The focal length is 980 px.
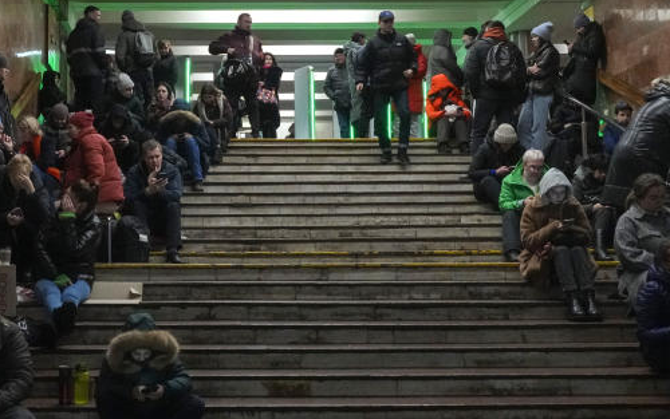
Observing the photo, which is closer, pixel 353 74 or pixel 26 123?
pixel 26 123

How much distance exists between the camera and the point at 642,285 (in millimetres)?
6746

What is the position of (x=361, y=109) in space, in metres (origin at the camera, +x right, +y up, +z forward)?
(0.34, 1.33, 13.15)

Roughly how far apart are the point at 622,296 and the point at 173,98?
264 inches

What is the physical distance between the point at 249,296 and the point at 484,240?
9.24 ft

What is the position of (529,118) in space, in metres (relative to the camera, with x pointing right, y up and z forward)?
(2.16, 1.01, 11.18)

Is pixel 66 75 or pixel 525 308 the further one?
pixel 66 75

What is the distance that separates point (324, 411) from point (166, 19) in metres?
13.7

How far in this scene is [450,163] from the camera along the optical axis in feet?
38.3

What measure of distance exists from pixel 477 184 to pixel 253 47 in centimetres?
464

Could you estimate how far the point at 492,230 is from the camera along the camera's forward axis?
384 inches

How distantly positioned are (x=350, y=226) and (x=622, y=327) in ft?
10.3

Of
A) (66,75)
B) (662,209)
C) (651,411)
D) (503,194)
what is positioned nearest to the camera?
(651,411)

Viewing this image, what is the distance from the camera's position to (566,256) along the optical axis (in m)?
7.53

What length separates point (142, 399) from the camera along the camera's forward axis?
5.07 m

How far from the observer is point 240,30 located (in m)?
13.5

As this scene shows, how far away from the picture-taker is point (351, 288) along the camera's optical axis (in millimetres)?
7906

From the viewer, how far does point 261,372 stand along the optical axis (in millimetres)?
6491

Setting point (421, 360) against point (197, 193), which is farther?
point (197, 193)

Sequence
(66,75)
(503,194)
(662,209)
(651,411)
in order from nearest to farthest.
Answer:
(651,411) → (662,209) → (503,194) → (66,75)

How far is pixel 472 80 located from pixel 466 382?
5577 millimetres

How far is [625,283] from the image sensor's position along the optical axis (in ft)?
24.6

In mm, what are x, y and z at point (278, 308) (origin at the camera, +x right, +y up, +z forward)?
(-437, -760, 7456)
